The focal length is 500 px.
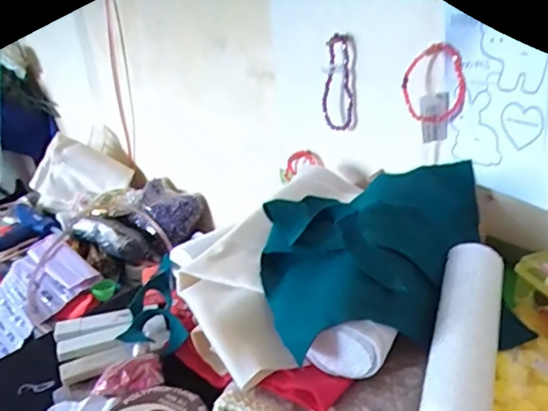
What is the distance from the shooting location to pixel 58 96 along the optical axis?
1.452 meters

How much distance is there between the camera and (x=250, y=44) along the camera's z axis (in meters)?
0.805

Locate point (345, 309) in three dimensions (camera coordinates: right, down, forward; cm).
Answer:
(6.0, 8.7, 41.8)

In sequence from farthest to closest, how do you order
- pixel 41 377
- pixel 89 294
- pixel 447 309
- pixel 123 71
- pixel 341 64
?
pixel 123 71
pixel 89 294
pixel 341 64
pixel 41 377
pixel 447 309

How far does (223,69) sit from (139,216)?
381mm

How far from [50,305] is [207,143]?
1.472ft

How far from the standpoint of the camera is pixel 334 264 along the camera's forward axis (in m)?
0.466

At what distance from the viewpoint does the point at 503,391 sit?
1.354 ft

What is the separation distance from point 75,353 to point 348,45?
0.488 meters

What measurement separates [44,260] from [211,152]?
0.404 meters

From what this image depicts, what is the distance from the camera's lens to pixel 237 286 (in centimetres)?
51.8

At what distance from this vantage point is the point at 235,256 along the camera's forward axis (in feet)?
1.823

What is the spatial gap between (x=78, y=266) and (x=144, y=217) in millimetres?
168

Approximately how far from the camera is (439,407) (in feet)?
1.201

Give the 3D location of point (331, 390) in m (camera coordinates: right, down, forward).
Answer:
(0.047, 0.153, 0.415)

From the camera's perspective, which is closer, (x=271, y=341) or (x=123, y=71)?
(x=271, y=341)

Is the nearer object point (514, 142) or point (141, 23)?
point (514, 142)

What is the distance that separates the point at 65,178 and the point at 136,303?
27.28 inches

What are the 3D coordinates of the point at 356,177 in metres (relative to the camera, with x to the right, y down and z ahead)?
(0.115, -0.039, 0.700)

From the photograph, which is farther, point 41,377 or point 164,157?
point 164,157

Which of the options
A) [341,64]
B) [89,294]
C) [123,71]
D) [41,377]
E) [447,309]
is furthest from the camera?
[123,71]

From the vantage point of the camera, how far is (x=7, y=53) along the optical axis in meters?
1.462

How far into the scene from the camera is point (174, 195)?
1.095 meters
